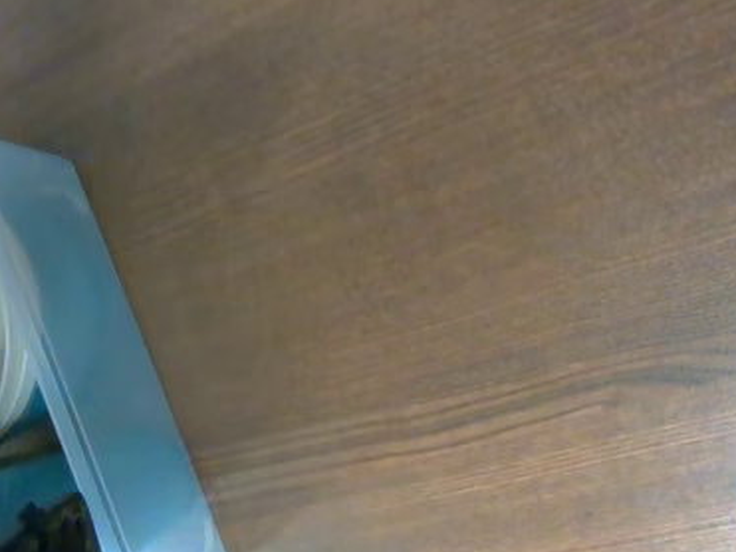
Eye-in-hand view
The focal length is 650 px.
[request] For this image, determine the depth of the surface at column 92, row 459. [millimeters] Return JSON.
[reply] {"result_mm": 336}
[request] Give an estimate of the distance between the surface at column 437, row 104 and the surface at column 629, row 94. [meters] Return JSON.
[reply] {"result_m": 0.101}
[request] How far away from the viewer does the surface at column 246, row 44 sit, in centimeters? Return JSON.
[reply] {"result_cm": 39.2}
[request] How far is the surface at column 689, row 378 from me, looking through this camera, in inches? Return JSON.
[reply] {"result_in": 12.5}
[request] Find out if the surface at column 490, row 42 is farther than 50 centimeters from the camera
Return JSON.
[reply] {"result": false}
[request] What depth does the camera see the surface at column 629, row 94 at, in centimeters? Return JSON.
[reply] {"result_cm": 32.2}
